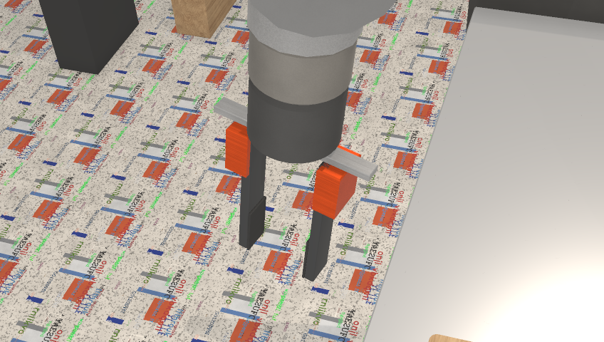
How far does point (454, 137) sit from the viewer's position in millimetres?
1123

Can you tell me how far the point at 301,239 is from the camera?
222.6 cm

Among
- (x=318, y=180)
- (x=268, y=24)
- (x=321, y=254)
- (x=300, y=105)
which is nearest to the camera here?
(x=268, y=24)

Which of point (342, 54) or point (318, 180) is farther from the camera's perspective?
point (318, 180)

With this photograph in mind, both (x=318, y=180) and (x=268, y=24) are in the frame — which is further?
(x=318, y=180)

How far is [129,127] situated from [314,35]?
2193 millimetres

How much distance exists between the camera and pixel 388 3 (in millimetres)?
454

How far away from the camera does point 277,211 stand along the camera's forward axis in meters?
2.30

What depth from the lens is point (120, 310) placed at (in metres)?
2.09

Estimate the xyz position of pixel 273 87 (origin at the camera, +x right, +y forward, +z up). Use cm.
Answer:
(-1.8, 51.6, 5.1)

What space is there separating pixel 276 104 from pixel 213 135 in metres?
2.03

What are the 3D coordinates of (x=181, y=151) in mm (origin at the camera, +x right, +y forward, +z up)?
(-353, 2498, 58)

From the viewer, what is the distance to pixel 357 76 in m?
2.71

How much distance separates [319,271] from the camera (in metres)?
0.66

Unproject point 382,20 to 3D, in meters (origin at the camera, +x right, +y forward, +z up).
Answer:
(0.276, 2.928, 0.519)

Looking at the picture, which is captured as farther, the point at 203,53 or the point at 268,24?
the point at 203,53

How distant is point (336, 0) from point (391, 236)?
5.905 ft

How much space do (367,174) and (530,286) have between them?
45.3cm

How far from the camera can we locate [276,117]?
53.3 centimetres

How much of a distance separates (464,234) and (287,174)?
1422mm

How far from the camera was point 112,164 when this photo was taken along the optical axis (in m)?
2.47

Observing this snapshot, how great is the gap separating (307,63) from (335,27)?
44mm

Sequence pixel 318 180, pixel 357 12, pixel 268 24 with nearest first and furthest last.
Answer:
pixel 357 12 < pixel 268 24 < pixel 318 180
